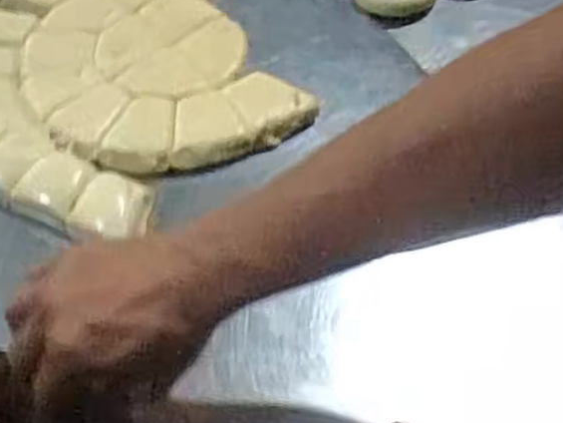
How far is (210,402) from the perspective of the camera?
0.42m

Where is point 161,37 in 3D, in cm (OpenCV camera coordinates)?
(-9.4, -13.5, 59.2)

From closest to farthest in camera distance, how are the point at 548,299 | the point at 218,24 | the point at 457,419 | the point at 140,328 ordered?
the point at 140,328, the point at 457,419, the point at 548,299, the point at 218,24

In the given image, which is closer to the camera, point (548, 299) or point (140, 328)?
point (140, 328)

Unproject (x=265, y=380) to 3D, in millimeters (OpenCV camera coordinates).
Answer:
(-10, 95, 435)

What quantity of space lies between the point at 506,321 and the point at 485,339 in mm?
16

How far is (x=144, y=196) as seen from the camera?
48.8cm

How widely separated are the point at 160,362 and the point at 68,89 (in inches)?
10.61

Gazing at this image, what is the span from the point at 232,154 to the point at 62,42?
0.17m

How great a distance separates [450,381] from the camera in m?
0.45

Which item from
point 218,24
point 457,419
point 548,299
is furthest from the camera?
point 218,24

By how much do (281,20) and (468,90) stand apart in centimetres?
35.3

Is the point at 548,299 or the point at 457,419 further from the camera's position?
the point at 548,299

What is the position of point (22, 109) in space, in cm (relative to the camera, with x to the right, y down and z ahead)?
(-18.5, -7.3, 53.3)

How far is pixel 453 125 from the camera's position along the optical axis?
0.31 m

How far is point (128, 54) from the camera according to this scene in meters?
0.58

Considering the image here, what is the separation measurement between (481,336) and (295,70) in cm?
24.8

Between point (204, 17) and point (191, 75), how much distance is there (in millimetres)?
69

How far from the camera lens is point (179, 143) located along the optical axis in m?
0.52

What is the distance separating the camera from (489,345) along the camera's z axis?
461 mm

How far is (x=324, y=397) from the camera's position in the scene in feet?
1.43

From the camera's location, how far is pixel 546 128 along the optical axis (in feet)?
0.97

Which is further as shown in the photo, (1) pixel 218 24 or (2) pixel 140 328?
(1) pixel 218 24
